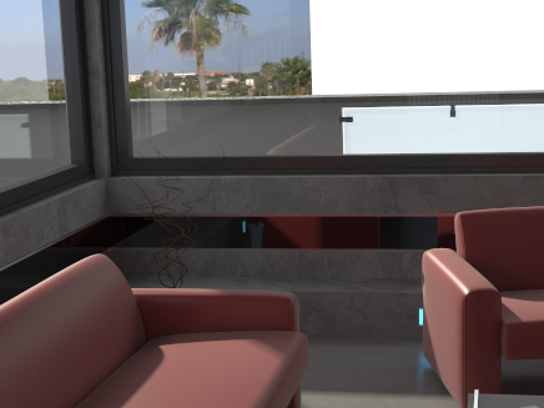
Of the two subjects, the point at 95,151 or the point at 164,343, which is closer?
the point at 164,343

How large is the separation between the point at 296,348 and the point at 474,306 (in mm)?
919

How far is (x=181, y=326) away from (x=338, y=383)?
3.70 ft

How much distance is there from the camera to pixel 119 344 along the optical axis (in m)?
4.97

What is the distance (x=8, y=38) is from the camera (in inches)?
248

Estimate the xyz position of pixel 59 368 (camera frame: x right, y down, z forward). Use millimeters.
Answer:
(-837, 649, 4333)

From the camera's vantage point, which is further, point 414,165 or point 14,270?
point 414,165

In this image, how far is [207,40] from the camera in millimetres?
7324

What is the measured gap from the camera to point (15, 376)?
13.1 ft

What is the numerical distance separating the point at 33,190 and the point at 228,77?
62.8 inches

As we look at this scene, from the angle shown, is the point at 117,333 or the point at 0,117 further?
the point at 0,117

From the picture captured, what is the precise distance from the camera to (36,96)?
6.68 metres

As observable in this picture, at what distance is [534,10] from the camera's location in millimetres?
6895

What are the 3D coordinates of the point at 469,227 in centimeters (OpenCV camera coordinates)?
(108, 13, 605)

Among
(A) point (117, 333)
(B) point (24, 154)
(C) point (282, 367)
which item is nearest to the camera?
(C) point (282, 367)

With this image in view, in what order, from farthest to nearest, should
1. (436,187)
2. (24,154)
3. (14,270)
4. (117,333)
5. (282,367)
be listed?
(436,187)
(24,154)
(14,270)
(117,333)
(282,367)

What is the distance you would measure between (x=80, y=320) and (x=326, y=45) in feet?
10.4

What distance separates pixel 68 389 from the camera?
436cm

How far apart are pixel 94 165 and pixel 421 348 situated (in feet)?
8.21

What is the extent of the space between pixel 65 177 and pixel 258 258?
1.36 m

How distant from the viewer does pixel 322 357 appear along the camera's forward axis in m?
6.50

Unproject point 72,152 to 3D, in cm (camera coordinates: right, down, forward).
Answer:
(-130, -33, 724)

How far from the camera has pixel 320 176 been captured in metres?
7.16
